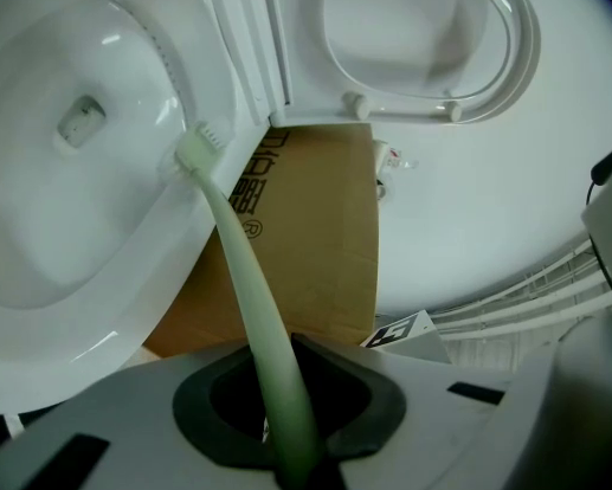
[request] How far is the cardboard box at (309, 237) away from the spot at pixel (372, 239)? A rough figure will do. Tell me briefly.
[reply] About 10cm apart.
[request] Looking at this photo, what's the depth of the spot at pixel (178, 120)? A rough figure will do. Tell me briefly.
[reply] Depth: 23cm.
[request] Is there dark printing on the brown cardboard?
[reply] Yes, there are dark characters printed on it.
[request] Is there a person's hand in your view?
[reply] No, none is visible
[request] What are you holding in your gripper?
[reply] A pale green, long-handled brush
